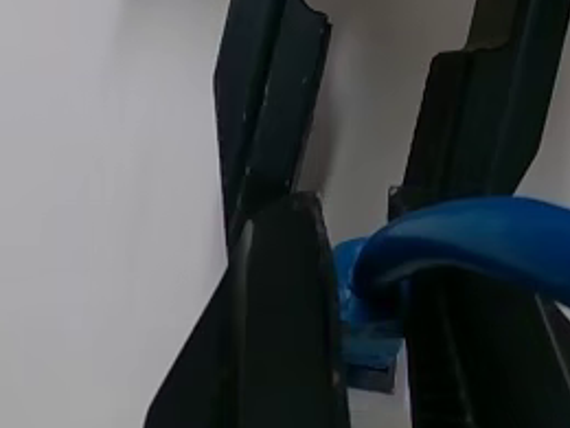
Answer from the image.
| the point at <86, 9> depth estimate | 0.163 m. |
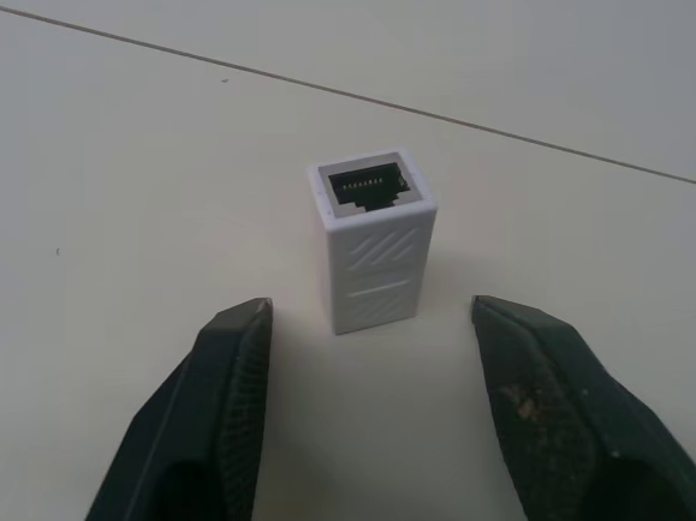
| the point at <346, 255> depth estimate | 0.084 m. |
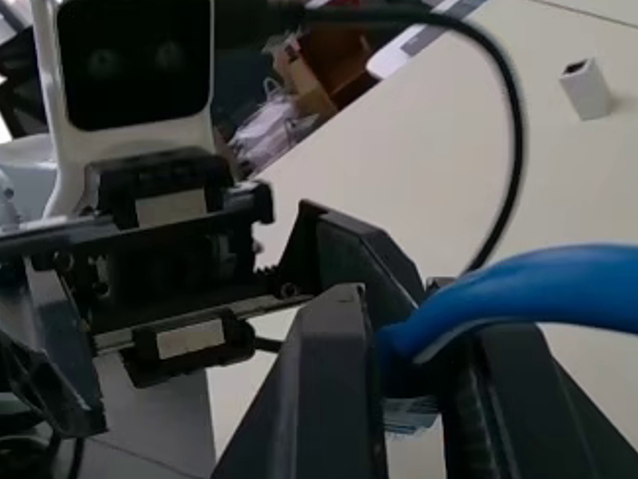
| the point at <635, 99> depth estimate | 0.471 m. |
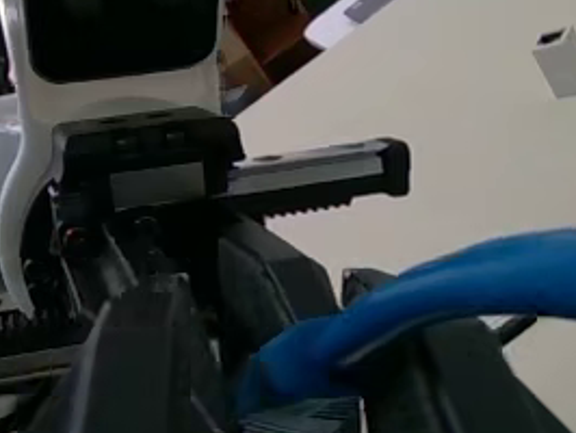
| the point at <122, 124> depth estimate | 0.172 m. |
